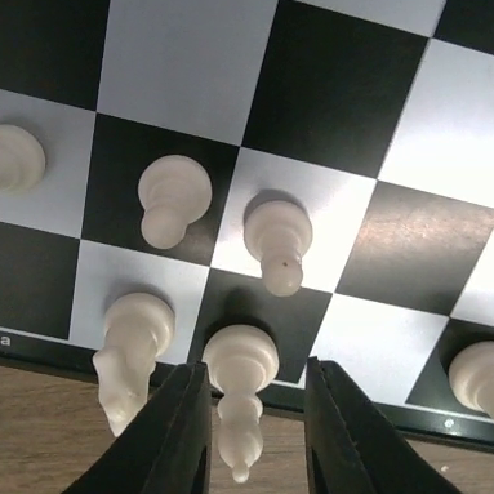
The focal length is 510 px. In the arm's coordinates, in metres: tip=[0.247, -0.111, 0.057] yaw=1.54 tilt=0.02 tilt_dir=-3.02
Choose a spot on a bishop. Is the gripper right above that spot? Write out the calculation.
Bishop: pixel (240, 390)
Spot straight below the gripper: (258, 290)
Error right in the image ≈ -0.004 m
Error up in the image ≈ -0.017 m
Image right, in the arm's axes = (cos(yaw), sin(yaw)) = (cos(1.54), sin(1.54)) = (0.031, 1.000)
Image up, in the arm's axes = (-sin(yaw), cos(yaw)) = (-1.000, 0.031)
Move = error right * image right + error up * image up = -0.004 * (0.031, 1.000) + (-0.017) * (-1.000, 0.031) = (0.017, -0.005) m
Goal = tip + move = (0.247, -0.111) + (0.017, -0.005) = (0.264, -0.116) m
Length of the move = sqrt(0.017^2 + (-0.005)^2) = 0.018 m
Lined up (within 0.02 m)? 0.018 < 0.02, so yes
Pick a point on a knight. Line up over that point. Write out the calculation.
Knight: pixel (132, 345)
Spot straight below the gripper: (258, 290)
Error right in the image ≈ -0.029 m
Error up in the image ≈ -0.004 m
Image right, in the arm's axes = (cos(yaw), sin(yaw)) = (cos(1.54), sin(1.54)) = (0.031, 1.000)
Image up, in the arm's axes = (-sin(yaw), cos(yaw)) = (-1.000, 0.031)
Move = error right * image right + error up * image up = -0.029 * (0.031, 1.000) + (-0.004) * (-1.000, 0.031) = (0.003, -0.029) m
Goal = tip + move = (0.247, -0.111) + (0.003, -0.029) = (0.250, -0.140) m
Length of the move = sqrt(0.003^2 + (-0.029)^2) = 0.029 m
Lined up before moving (within 0.02 m)? 0.029 >= 0.02, so no
